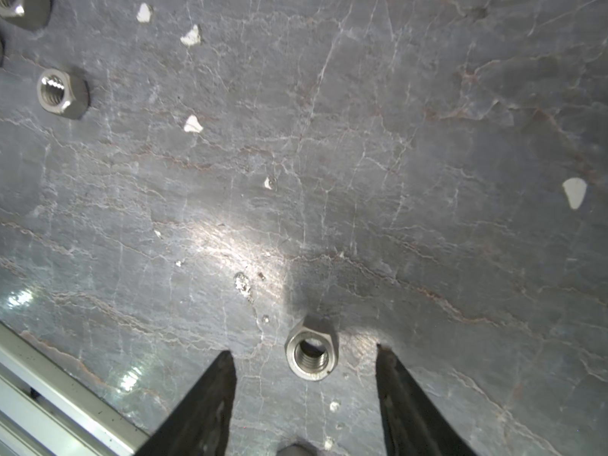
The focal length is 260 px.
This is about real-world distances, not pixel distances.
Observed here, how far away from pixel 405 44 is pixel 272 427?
0.19m

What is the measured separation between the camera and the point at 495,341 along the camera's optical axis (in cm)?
12.1

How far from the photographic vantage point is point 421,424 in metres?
0.06

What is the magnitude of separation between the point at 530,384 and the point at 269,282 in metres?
0.13

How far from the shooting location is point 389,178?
0.12m

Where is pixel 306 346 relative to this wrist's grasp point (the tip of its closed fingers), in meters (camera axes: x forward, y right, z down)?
(0.038, 0.002, 0.009)

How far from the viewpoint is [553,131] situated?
0.11m

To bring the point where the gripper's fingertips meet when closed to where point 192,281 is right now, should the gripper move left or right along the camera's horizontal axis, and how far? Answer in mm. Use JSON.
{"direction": "left", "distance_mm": 61}

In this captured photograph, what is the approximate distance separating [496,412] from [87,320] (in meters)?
0.23

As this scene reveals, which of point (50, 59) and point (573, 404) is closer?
point (573, 404)

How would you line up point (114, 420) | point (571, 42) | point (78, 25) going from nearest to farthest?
point (571, 42) → point (78, 25) → point (114, 420)

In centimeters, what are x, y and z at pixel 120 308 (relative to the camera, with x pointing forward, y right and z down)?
(15.4, -10.9, 4.4)

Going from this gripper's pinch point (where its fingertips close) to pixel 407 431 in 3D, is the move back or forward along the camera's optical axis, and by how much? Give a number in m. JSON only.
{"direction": "back", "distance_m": 0.027}

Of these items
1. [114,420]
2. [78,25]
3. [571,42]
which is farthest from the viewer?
[114,420]

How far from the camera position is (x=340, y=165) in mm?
124

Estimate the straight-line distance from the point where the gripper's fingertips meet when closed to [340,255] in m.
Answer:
0.05

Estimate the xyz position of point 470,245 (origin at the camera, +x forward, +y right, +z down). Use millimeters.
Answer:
(118, 76, 7)

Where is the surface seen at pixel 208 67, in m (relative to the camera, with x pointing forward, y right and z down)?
(0.129, -0.049, -0.077)

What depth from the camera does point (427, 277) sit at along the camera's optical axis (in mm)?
123

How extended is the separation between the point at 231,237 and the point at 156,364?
88 millimetres

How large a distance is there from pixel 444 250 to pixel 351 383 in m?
0.08

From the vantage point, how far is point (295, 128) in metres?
0.12

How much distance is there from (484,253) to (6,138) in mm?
272

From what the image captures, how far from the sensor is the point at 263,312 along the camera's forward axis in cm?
13.9

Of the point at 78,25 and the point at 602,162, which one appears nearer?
the point at 602,162

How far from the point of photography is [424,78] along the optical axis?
0.372 feet
